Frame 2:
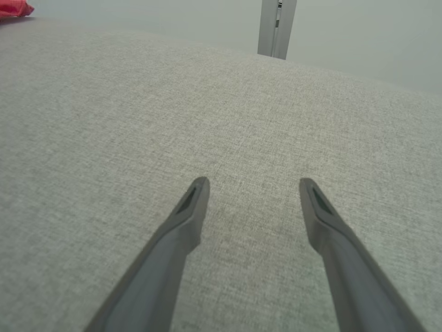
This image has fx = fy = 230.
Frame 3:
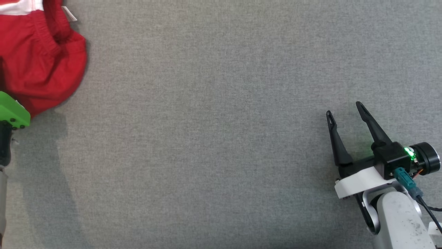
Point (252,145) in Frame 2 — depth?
0.148 meters
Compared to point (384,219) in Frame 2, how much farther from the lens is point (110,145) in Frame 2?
0.038 meters
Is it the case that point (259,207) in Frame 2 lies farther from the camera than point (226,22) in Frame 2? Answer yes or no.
No
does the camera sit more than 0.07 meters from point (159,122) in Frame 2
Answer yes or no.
Yes
